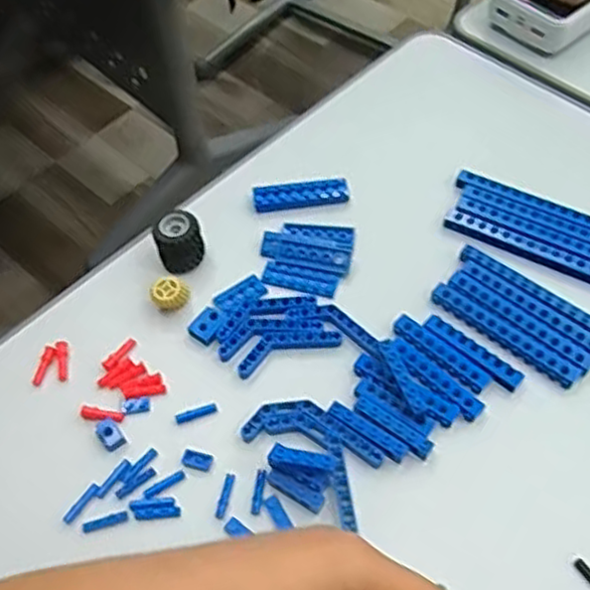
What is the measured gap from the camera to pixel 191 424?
398mm

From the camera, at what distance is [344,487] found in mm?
370

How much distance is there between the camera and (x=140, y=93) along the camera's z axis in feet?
3.746

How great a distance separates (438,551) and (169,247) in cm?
23.5

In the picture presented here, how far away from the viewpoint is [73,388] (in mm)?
415

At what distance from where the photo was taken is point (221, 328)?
1.399 feet

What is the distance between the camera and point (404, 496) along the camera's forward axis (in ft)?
1.210

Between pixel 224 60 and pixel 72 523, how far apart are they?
1.315 meters

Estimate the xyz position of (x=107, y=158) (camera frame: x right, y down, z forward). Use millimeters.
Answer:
(-378, -275, 1447)

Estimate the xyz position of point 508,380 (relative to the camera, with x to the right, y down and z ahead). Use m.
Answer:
(0.120, 0.048, 0.402)

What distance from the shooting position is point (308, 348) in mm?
417

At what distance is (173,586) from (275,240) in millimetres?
250

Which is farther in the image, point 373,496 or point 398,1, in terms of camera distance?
point 398,1

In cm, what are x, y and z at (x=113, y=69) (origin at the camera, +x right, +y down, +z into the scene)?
(-29.1, -36.2, 115.5)

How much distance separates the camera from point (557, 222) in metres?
0.456

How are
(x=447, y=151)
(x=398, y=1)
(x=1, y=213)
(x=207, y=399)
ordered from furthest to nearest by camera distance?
(x=398, y=1) → (x=1, y=213) → (x=447, y=151) → (x=207, y=399)

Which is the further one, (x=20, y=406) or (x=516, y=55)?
(x=516, y=55)

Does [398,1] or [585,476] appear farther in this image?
[398,1]

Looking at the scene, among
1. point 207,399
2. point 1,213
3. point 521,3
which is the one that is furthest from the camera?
point 1,213

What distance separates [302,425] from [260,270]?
0.365ft

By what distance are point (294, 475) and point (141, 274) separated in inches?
6.56

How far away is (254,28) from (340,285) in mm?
1251

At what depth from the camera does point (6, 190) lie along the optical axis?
4.534 feet
